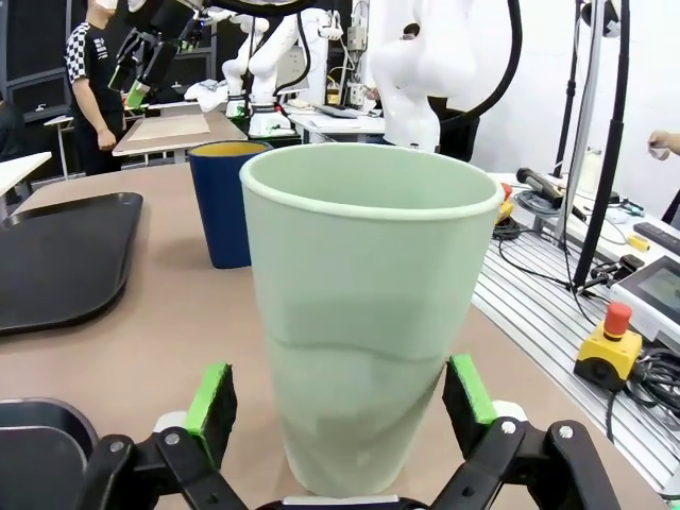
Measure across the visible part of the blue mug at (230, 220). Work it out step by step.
Actual span ≈ 13.1 cm
Endpoints: (230, 141), (230, 268)
Span in the image = 268 - 141 = 127 px
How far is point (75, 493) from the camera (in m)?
0.147
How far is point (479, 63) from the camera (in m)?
2.888
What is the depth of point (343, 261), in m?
0.095
